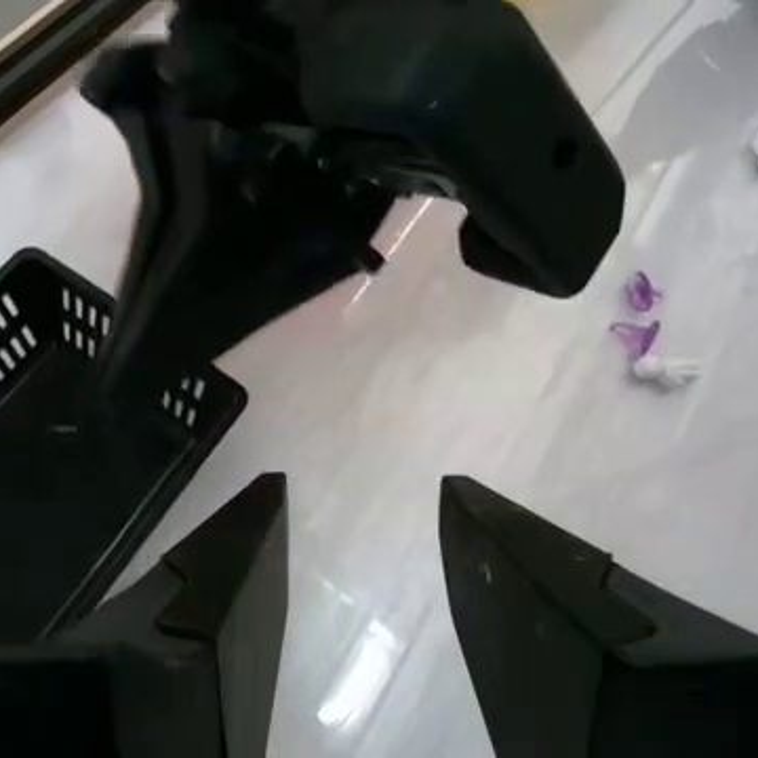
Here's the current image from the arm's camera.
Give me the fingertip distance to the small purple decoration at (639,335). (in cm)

32.4 centimetres.

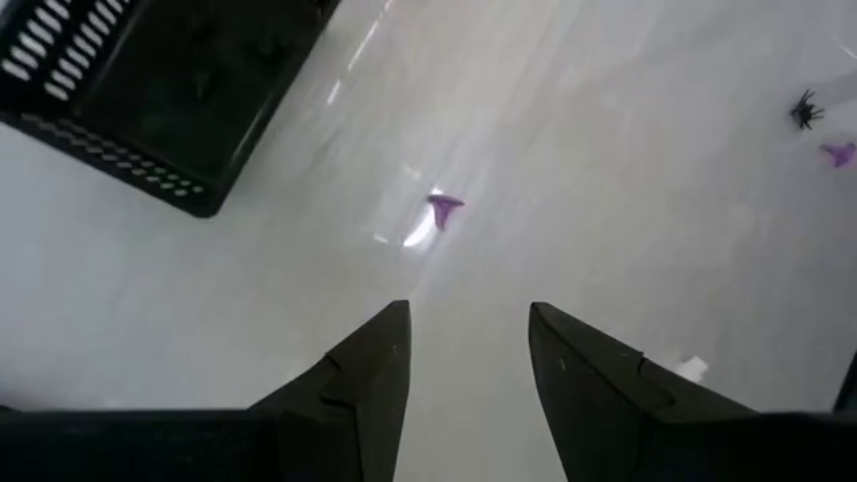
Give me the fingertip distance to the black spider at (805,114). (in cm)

42.4 centimetres.

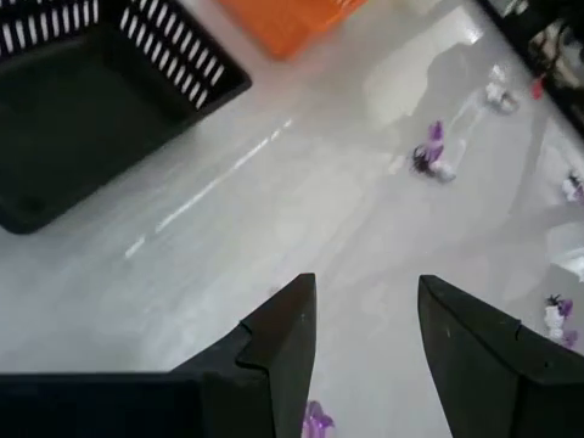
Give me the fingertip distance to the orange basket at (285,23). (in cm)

26.4 centimetres.

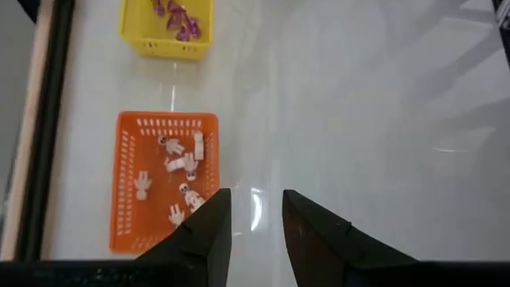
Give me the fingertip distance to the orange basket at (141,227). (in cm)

26.9 centimetres.

